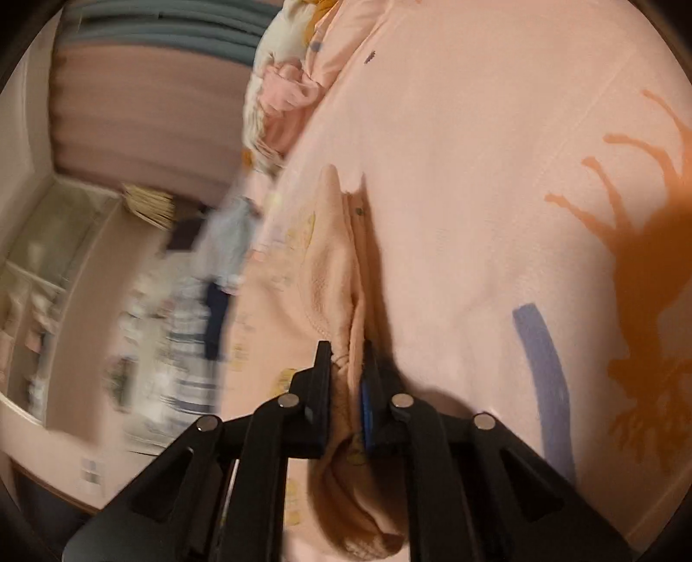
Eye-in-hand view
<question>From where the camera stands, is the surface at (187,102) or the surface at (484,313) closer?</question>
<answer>the surface at (484,313)</answer>
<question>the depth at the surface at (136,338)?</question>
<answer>116.4 cm</answer>
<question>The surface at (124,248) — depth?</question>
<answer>139.1 cm</answer>
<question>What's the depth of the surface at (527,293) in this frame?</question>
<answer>7.3 cm</answer>
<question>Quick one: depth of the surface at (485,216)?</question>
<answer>9.5 cm</answer>
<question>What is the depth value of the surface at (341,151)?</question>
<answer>26.5 cm</answer>
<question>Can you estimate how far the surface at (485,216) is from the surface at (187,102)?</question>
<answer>163.8 cm</answer>
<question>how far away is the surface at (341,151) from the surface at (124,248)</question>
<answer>194.5 cm</answer>
